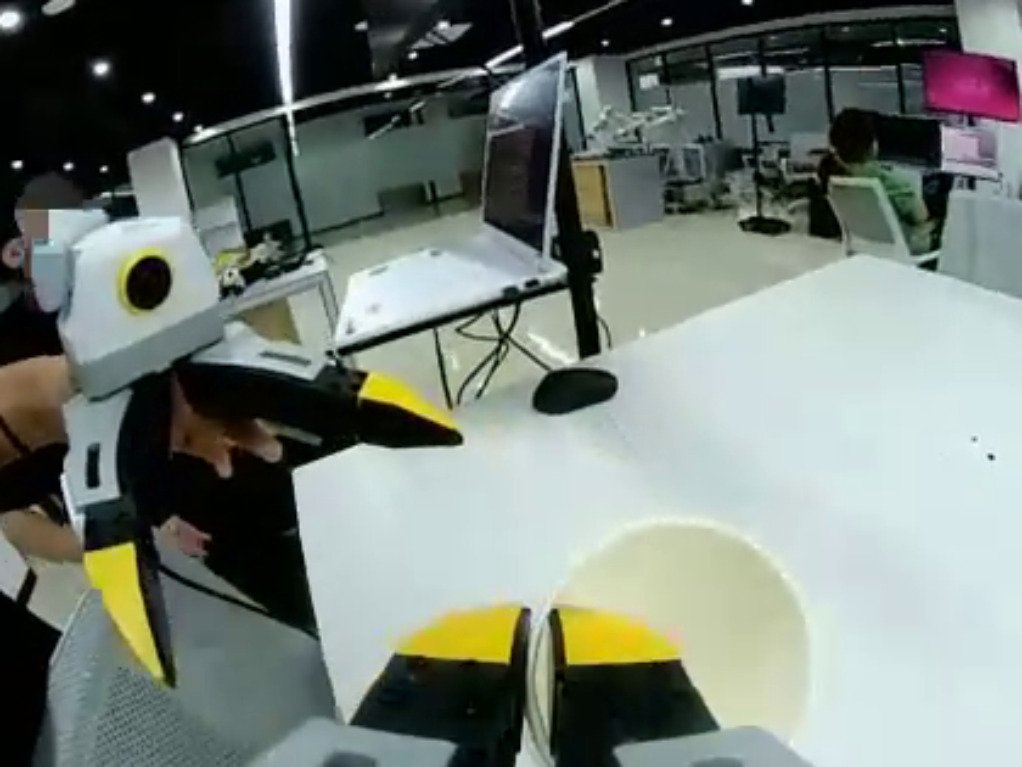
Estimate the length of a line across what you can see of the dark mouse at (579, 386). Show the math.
Real span ≈ 10.6 cm
Edges: (530, 400), (615, 377)
Span in pixels = √((615 - 530)² + (400 - 377)²) = 88 px
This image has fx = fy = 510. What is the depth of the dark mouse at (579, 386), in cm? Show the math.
Depth = focal length × real span / span in pixels = 510 × 10.6 / 88 = 61.4 cm
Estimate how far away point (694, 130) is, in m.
5.39
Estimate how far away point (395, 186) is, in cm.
557.9
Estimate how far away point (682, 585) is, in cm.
11.3
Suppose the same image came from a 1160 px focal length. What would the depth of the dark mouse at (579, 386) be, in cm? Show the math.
Depth = focal length × real span / span in pixels = 1160 × 10.6 / 88 = 139.7 cm
